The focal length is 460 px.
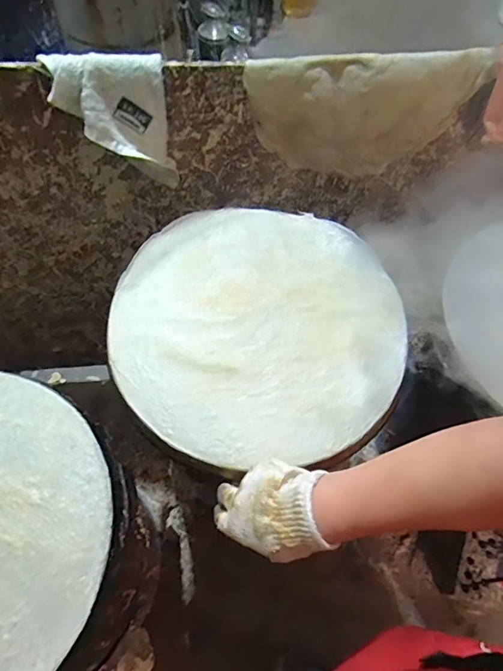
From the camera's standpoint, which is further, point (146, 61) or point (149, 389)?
point (146, 61)

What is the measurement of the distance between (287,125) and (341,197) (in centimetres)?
20.2

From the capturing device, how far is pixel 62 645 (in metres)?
0.445

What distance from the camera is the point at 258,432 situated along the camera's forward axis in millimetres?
536

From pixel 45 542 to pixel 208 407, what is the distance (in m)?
0.220

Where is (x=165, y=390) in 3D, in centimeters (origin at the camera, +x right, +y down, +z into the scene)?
(-10.5, 6.7, 56.1)

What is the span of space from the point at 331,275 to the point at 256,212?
0.160 metres

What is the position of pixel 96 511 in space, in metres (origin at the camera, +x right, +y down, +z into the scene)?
(-0.169, 0.192, 0.503)

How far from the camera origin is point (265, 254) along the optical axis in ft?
2.191

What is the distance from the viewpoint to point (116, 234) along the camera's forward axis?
3.112 ft

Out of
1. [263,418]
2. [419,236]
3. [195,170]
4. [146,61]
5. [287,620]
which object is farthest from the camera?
[287,620]

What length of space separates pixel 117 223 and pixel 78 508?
0.597m

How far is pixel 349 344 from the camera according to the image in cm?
59.3

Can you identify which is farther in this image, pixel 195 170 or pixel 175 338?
pixel 195 170

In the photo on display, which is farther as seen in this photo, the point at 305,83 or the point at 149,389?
the point at 305,83

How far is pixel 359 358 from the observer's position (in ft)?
1.921

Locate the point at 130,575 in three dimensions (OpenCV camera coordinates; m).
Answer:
(-0.169, 0.335, 0.645)

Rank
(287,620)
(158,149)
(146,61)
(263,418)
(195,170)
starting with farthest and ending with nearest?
1. (287,620)
2. (195,170)
3. (158,149)
4. (146,61)
5. (263,418)

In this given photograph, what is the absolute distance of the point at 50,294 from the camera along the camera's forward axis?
43.07 inches

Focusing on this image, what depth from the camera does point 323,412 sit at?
55.1cm

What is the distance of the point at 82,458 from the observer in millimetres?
530

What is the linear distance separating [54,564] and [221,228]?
47.7 centimetres

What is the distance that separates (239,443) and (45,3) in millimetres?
1710
